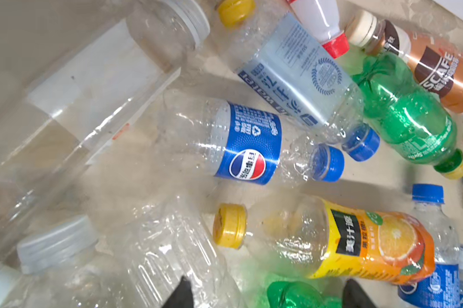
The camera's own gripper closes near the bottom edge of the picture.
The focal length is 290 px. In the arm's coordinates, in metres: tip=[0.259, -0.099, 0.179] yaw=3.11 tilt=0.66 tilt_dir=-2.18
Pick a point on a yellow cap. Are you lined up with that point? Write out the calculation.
Yellow cap: at (230, 219)
Spot straight below the gripper: (195, 207)
Error right in the image ≈ 0.019 m
Error up in the image ≈ -0.003 m
Image right, in the arm's axes = (cos(yaw), sin(yaw)) = (cos(3.11), sin(3.11)) = (-1.000, 0.032)
Image up, in the arm's axes = (-sin(yaw), cos(yaw)) = (-0.032, -1.000)
Move = error right × image right + error up × image up = 0.019 × (-1.000, 0.032) + (-0.003) × (-0.032, -1.000) = (-0.019, 0.004) m
Goal = tip + move = (0.259, -0.099) + (-0.019, 0.004) = (0.240, -0.095) m
Distance to move = √((-0.019)² + 0.004²) = 0.019 m
Lined up (within 0.02 m)? 0.019 < 0.02, so yes
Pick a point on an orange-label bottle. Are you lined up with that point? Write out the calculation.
Orange-label bottle: at (379, 242)
Spot straight below the gripper: (195, 207)
Error right in the image ≈ 0.144 m
Error up in the image ≈ -0.028 m
Image right, in the arm's axes = (cos(yaw), sin(yaw)) = (cos(3.11), sin(3.11)) = (-1.000, 0.032)
Image up, in the arm's axes = (-sin(yaw), cos(yaw)) = (-0.032, -1.000)
Move = error right × image right + error up × image up = 0.144 × (-1.000, 0.032) + (-0.028) × (-0.032, -1.000) = (-0.143, 0.033) m
Goal = tip + move = (0.259, -0.099) + (-0.143, 0.033) = (0.116, -0.066) m
Distance to move = √((-0.143)² + 0.033²) = 0.147 m
Lined up (within 0.02 m)? 0.147 ≥ 0.02, so no
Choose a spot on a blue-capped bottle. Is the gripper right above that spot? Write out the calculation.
Blue-capped bottle: at (221, 139)
Spot straight below the gripper: (195, 207)
Error right in the image ≈ 0.007 m
Error up in the image ≈ 0.052 m
Image right, in the arm's axes = (cos(yaw), sin(yaw)) = (cos(3.11), sin(3.11)) = (-1.000, 0.032)
Image up, in the arm's axes = (-sin(yaw), cos(yaw)) = (-0.032, -1.000)
Move = error right × image right + error up × image up = 0.007 × (-1.000, 0.032) + 0.052 × (-0.032, -1.000) = (-0.009, -0.052) m
Goal = tip + move = (0.259, -0.099) + (-0.009, -0.052) = (0.250, -0.151) m
Distance to move = √((-0.009)² + (-0.052)²) = 0.053 m
Lined up (within 0.02 m)? 0.053 ≥ 0.02, so no
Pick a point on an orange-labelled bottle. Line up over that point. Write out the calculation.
Orange-labelled bottle: at (448, 72)
Spot straight below the gripper: (195, 207)
Error right in the image ≈ 0.236 m
Error up in the image ≈ 0.117 m
Image right, in the arm's axes = (cos(yaw), sin(yaw)) = (cos(3.11), sin(3.11)) = (-1.000, 0.032)
Image up, in the arm's axes = (-sin(yaw), cos(yaw)) = (-0.032, -1.000)
Move = error right × image right + error up × image up = 0.236 × (-1.000, 0.032) + 0.117 × (-0.032, -1.000) = (-0.240, -0.109) m
Goal = tip + move = (0.259, -0.099) + (-0.240, -0.109) = (0.019, -0.208) m
Distance to move = √((-0.240)² + (-0.109)²) = 0.264 m
Already lined up (within 0.02 m)? 0.264 ≥ 0.02, so no
